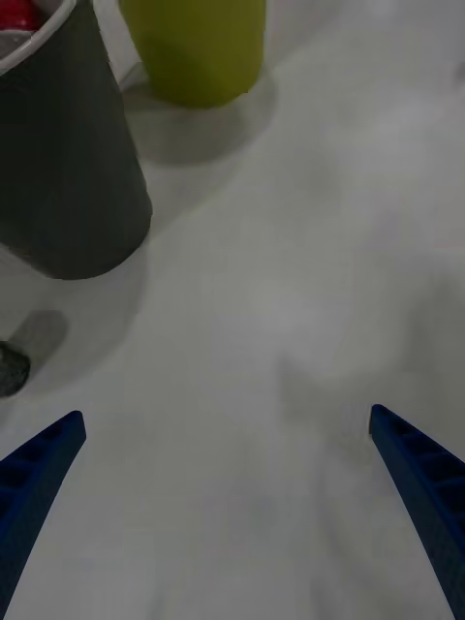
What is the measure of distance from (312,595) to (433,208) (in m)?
0.38

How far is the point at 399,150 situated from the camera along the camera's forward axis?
437 mm

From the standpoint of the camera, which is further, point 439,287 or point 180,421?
point 439,287

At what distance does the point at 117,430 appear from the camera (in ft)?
1.12

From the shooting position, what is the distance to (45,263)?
14.58 inches

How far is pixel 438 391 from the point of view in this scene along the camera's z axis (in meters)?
0.33

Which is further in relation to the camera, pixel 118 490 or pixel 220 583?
pixel 118 490

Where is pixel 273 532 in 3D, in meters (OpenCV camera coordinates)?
(0.034, 0.175, 0.300)

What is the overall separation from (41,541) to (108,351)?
6.61 inches

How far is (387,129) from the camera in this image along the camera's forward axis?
1.477 ft

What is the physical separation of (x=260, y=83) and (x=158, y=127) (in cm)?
14.7

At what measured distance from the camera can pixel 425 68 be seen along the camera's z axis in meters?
0.48

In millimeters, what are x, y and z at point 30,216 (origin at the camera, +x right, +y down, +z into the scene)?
(-156, -74, 294)

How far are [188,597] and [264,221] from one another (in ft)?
1.15

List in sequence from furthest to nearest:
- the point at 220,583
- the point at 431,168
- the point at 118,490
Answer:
the point at 431,168 > the point at 118,490 > the point at 220,583

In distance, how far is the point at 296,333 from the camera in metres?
0.36

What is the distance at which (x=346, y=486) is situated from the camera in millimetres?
308
